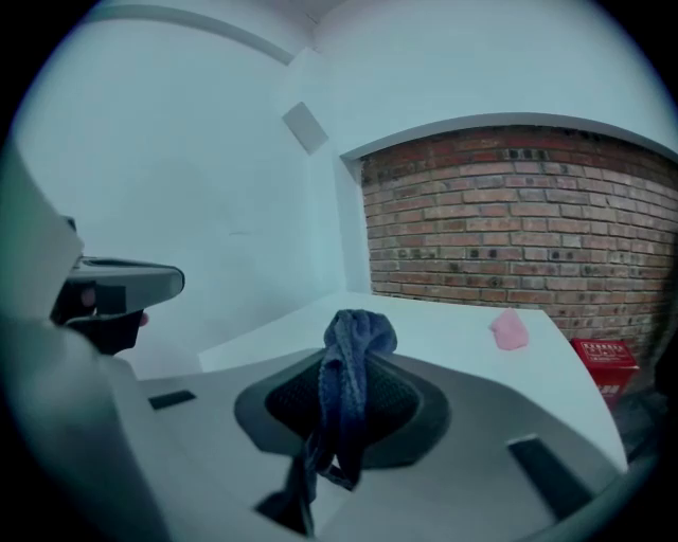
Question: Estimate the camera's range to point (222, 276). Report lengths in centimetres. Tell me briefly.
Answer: Estimated at 44.4 cm.

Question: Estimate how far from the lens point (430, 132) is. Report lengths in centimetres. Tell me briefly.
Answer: 49.4 cm, roughly.

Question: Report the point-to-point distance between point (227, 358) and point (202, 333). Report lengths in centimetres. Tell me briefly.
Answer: roughly 17.3 cm

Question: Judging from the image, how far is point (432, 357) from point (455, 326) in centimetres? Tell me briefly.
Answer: Around 14.0 cm, point to point.

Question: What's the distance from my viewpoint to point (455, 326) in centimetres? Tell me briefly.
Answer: 35.5 cm.

